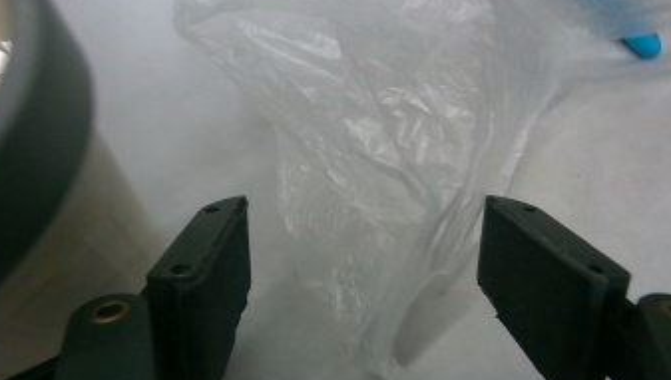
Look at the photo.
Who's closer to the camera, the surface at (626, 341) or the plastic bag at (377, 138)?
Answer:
surface at (626, 341)
